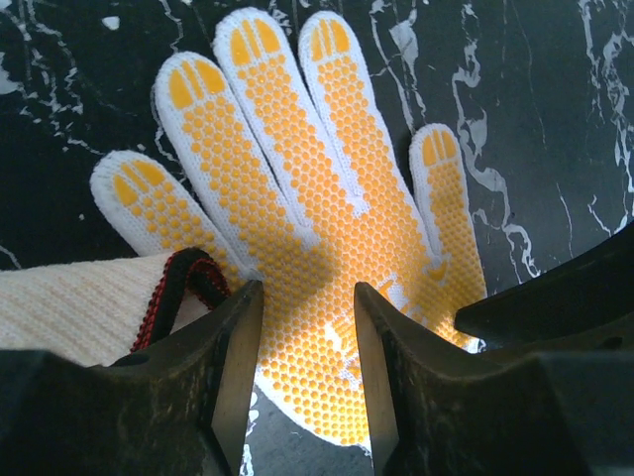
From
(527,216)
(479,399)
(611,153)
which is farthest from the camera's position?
(611,153)

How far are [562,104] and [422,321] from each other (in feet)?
0.536

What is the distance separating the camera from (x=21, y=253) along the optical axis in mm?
119

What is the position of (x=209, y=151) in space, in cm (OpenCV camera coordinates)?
(-3.5, -3.1, 13.5)

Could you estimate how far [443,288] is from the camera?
0.629 feet

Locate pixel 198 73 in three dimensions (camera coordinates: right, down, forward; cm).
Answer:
(-3.8, -5.7, 13.2)

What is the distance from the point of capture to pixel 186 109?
131 mm

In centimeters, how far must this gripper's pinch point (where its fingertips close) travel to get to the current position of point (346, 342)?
3.6

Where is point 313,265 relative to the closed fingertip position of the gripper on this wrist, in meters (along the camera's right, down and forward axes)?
(0.002, -0.009, 0.010)

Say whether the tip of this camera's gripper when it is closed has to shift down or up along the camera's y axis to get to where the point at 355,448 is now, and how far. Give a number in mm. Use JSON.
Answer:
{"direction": "down", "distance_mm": 81}

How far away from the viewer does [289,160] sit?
149mm

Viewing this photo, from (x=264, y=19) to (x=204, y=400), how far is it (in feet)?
0.431

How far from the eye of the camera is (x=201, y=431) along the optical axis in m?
0.074

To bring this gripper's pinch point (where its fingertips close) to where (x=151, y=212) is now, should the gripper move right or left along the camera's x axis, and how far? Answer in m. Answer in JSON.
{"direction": "left", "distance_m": 0.052}

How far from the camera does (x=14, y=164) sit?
116 mm

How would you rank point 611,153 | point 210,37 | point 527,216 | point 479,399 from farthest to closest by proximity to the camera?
point 611,153
point 527,216
point 210,37
point 479,399

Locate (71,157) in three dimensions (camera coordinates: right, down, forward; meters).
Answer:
(-0.076, -0.027, 0.123)

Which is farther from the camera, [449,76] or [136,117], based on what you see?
[449,76]

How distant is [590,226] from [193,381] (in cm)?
28.6

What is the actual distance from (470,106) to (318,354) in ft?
0.477

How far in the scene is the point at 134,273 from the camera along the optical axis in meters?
0.115

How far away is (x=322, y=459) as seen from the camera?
0.582 ft

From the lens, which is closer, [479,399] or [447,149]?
[479,399]

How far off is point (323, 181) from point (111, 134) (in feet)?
0.255

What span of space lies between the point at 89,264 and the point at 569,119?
0.887 feet

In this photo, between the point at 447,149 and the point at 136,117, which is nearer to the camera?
the point at 136,117

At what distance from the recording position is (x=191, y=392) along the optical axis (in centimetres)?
6.8
